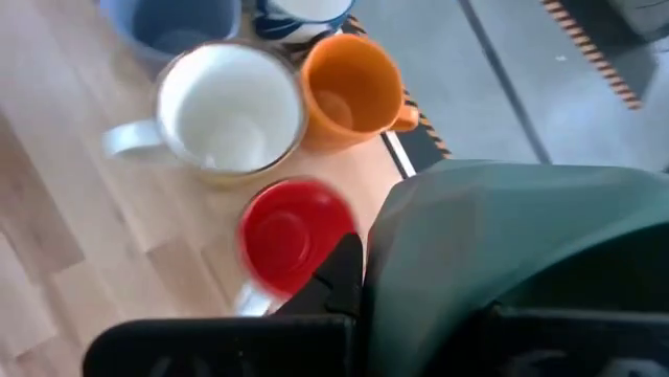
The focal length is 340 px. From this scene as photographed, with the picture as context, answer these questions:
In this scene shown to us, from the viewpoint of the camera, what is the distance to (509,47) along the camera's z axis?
5.871 ft

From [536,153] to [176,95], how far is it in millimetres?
1886

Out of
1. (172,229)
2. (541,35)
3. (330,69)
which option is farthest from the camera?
(541,35)

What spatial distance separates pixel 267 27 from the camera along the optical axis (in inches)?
10.99

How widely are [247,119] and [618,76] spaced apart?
2.627 metres

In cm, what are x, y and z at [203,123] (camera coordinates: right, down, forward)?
(-8.6, -4.1, 21.2)

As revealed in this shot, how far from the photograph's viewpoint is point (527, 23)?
1.870 meters

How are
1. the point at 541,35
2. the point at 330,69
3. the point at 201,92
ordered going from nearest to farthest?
the point at 201,92 < the point at 330,69 < the point at 541,35

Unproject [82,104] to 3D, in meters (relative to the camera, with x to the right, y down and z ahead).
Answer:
(-0.256, -0.083, 0.331)

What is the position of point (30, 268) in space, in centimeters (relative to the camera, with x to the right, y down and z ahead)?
(-27.7, 7.1, 30.0)

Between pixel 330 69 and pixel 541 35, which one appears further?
pixel 541 35

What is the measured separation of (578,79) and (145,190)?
2.327 metres

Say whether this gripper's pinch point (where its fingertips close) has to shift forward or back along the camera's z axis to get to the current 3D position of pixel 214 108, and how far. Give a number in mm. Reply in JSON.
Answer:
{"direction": "forward", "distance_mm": 107}

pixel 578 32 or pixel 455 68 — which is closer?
pixel 455 68

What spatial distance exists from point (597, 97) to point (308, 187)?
2362 mm

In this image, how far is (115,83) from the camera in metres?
0.344

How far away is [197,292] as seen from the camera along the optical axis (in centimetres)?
34.3

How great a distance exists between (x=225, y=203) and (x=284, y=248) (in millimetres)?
145

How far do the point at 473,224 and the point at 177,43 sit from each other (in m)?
0.341

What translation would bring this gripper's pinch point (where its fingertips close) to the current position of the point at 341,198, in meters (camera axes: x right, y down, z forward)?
(-0.010, -0.011, 0.143)

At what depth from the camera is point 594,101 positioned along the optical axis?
1.955 metres

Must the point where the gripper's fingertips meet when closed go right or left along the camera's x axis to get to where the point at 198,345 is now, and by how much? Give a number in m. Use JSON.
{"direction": "left", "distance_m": 0.025}

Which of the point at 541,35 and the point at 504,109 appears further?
the point at 541,35

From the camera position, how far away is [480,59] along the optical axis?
1.701 meters

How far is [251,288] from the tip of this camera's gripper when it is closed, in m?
0.148

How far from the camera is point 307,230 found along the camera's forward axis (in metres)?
0.262

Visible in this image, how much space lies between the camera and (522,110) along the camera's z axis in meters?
1.744
